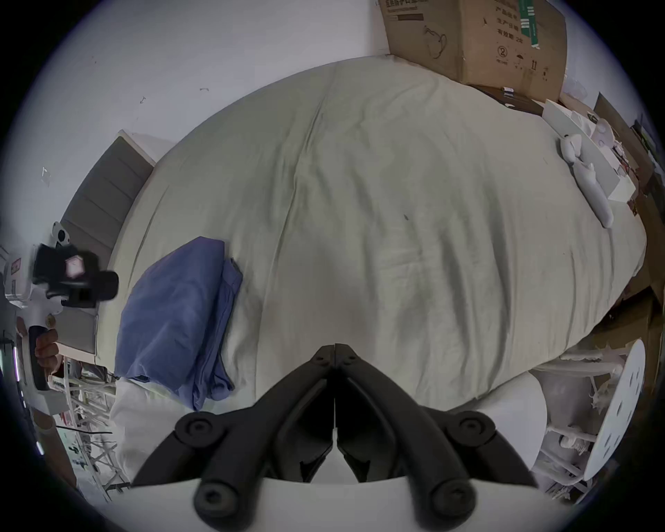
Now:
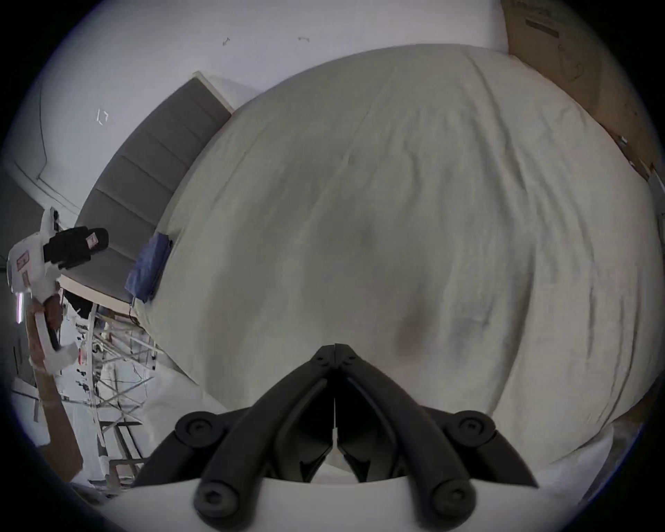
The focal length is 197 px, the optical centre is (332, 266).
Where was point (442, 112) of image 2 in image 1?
[268, 144]
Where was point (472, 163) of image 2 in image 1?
[268, 181]
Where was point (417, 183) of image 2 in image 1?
[230, 211]
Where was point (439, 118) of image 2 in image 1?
[263, 151]
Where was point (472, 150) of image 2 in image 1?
[272, 170]
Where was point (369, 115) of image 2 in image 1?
[223, 163]
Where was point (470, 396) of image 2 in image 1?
[252, 346]
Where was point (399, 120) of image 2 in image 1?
[237, 163]
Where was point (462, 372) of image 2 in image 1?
[243, 329]
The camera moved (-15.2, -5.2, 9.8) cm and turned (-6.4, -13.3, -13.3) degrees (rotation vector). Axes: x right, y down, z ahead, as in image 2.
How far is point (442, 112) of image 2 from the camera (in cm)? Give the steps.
In image 1: (268, 144)
Lens distortion: too large to triangulate
Depth ≈ 20.1 cm
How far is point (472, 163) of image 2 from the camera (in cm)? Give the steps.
In image 1: (268, 181)
Lens distortion: too large to triangulate
Depth ≈ 15.9 cm
